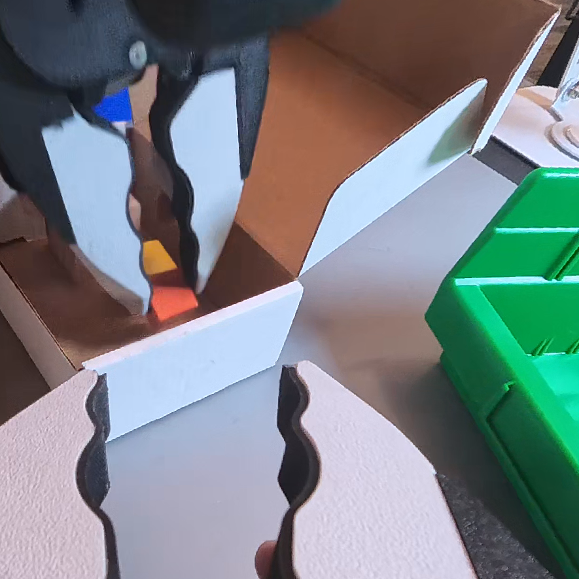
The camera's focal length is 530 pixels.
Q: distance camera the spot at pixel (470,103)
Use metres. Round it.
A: 0.24 metres
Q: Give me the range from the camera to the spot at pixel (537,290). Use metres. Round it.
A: 0.29 metres
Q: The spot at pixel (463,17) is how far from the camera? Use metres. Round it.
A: 0.27 metres
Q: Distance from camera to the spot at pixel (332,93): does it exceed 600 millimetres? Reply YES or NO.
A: NO
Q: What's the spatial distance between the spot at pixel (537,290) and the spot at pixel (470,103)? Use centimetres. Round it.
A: 10 centimetres
